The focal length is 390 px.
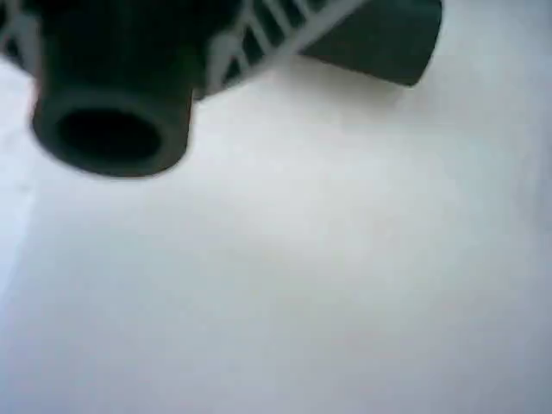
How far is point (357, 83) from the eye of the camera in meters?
0.152

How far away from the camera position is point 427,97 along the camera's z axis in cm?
15.3

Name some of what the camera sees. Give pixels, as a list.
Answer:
- black sleeve (111, 134)
